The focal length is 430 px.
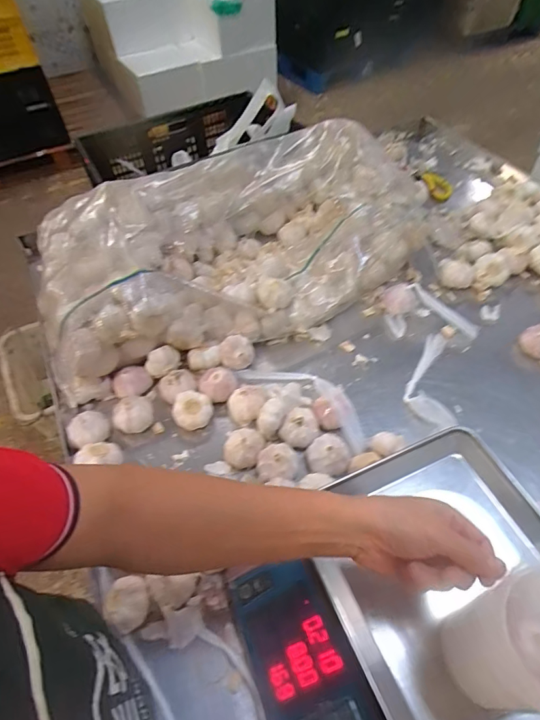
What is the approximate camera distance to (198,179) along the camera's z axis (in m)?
0.817

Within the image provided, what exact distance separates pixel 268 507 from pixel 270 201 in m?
0.719

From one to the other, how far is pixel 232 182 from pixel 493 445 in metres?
0.688

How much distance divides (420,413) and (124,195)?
632 mm

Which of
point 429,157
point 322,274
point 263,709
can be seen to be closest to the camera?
point 263,709

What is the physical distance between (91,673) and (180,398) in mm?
387

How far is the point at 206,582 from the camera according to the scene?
0.516 meters

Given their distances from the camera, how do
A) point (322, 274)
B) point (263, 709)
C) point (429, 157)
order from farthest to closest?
point (429, 157), point (322, 274), point (263, 709)

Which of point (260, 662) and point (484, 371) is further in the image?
point (484, 371)

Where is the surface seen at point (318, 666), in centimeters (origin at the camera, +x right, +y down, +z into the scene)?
(4.8, 30.5, 43.4)

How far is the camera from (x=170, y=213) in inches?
31.64

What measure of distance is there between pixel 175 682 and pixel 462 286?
2.482ft

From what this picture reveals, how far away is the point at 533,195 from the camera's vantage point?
0.909m

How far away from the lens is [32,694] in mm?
228

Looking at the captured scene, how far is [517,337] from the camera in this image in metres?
0.729

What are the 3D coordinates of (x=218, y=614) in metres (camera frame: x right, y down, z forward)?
(-0.060, 0.294, 0.503)

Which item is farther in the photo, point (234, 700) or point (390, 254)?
point (390, 254)

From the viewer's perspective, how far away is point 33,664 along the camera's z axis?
23.8cm

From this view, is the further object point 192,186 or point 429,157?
point 429,157

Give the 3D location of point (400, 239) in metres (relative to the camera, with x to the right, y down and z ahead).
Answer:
(0.239, -0.222, 0.792)

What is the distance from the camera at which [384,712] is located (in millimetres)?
386

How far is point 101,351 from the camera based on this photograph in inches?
25.93

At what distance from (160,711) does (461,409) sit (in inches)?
21.25
